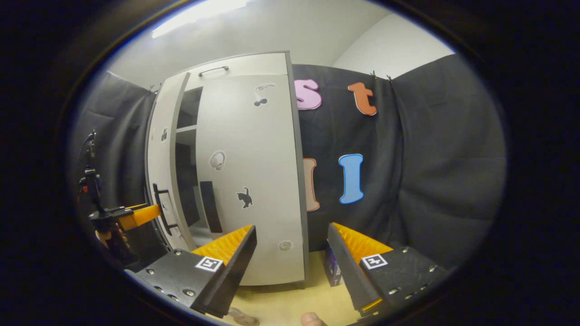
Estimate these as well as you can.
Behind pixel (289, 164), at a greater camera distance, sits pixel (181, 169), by 15.7 centimeters.
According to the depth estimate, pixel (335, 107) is 72.4 centimeters from the camera.
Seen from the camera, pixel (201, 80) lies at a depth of 35.7 centimeters.
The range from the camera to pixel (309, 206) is 73.5 centimeters.
